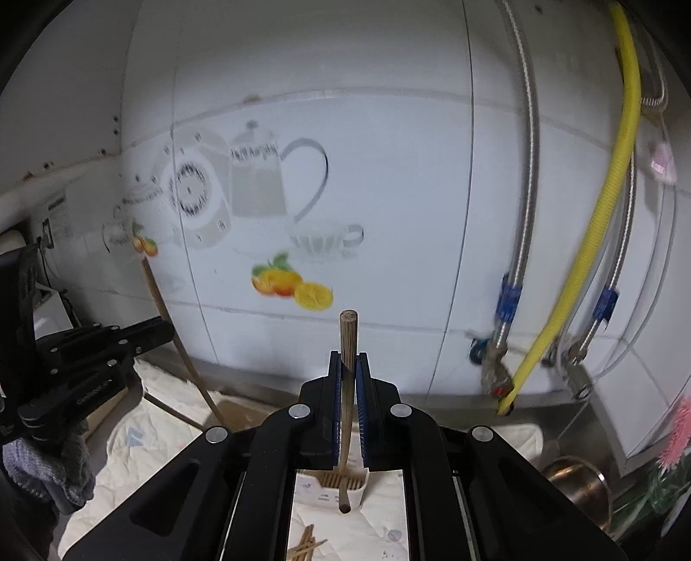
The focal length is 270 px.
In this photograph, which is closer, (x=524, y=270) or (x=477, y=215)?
(x=524, y=270)

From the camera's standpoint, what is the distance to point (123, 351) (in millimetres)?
130

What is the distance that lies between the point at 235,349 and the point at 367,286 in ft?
0.750

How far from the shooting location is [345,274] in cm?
28.1

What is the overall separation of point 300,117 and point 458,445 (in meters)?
0.269

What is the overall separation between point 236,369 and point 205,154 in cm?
31.3

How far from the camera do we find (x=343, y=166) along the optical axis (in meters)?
0.228

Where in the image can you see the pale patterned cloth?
(372, 531)

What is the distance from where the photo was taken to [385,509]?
0.279 m

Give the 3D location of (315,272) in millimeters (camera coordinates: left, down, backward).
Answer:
(32, -22, -286)

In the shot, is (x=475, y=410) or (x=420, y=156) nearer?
(x=420, y=156)

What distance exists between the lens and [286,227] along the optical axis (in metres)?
0.267

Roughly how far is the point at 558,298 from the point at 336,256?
0.266 meters

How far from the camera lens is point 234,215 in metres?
0.269

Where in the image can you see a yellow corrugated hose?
(592, 240)

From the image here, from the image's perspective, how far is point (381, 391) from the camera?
9.4 cm

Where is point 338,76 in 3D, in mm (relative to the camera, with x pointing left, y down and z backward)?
(5, -201, -185)

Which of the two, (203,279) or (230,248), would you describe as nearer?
(230,248)

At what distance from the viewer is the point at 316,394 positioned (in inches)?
3.62
